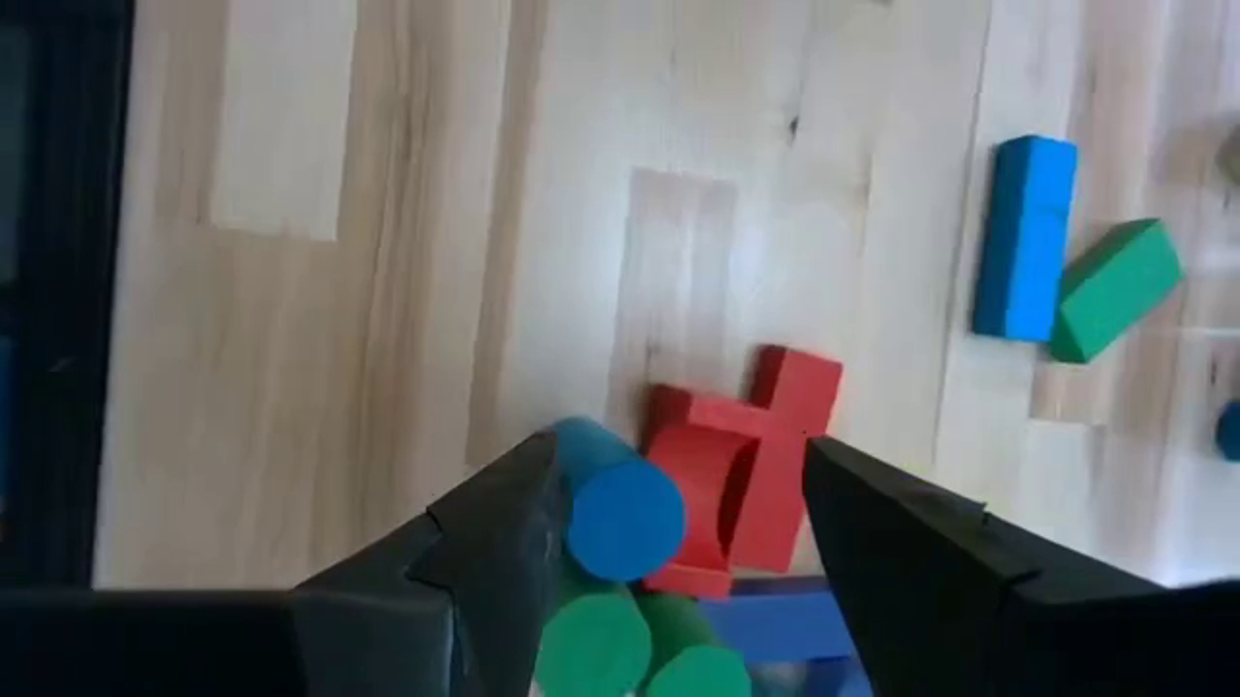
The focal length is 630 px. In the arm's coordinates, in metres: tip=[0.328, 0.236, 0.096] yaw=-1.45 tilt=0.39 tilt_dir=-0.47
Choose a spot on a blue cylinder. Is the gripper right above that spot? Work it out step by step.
Blue cylinder: pixel (620, 519)
Spot straight below the gripper: (594, 399)
Error right in the image ≈ -0.004 m
Error up in the image ≈ -0.023 m
Image right, in the arm's axes = (cos(yaw), sin(yaw)) = (cos(-1.45), sin(-1.45)) = (0.121, -0.993)
Image up, in the arm's axes = (-sin(yaw), cos(yaw)) = (0.993, 0.121)
Move = error right × image right + error up × image up = -0.004 × (0.121, -0.993) + (-0.023) × (0.993, 0.121) = (-0.023, 0.001) m
New position = tip + move = (0.328, 0.236) + (-0.023, 0.001) = (0.305, 0.237) m
Length of the move = √((-0.023)² + 0.001²) = 0.023 m
Lined up (within 0.02 m)? 0.023 ≥ 0.02, so no
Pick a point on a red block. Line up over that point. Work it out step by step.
Red block: pixel (746, 475)
Spot straight below the gripper: (594, 399)
Error right in the image ≈ 0.049 m
Error up in the image ≈ -0.026 m
Image right, in the arm's axes = (cos(yaw), sin(yaw)) = (cos(-1.45), sin(-1.45)) = (0.121, -0.993)
Image up, in the arm's axes = (-sin(yaw), cos(yaw)) = (0.993, 0.121)
Move = error right × image right + error up × image up = 0.049 × (0.121, -0.993) + (-0.026) × (0.993, 0.121) = (-0.020, -0.052) m
New position = tip + move = (0.328, 0.236) + (-0.020, -0.052) = (0.308, 0.184) m
Length of the move = √((-0.020)² + (-0.052)²) = 0.056 m
Lined up to begin with (within 0.02 m)? 0.056 ≥ 0.02, so no
